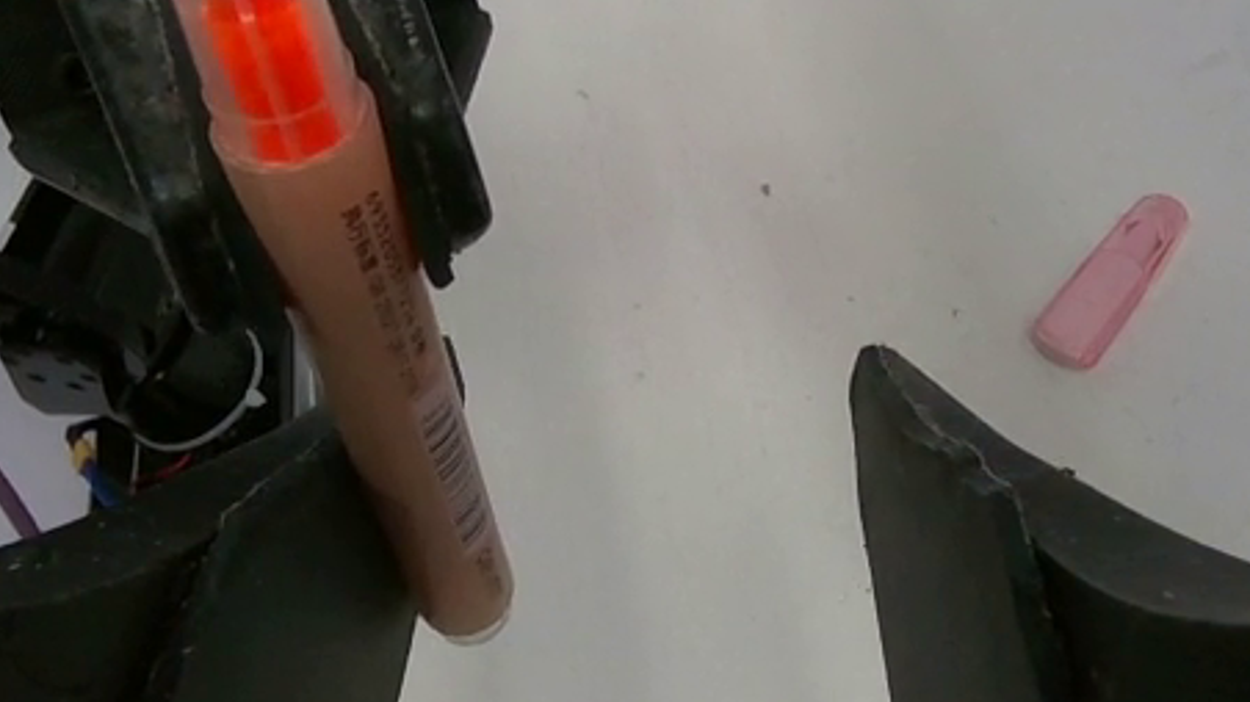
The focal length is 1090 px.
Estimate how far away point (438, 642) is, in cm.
40.8
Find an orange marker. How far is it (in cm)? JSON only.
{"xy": [297, 139], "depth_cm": 6.8}
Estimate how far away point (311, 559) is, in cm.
9.4
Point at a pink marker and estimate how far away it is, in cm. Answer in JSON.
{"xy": [1090, 310], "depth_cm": 41.3}
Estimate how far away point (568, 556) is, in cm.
41.6
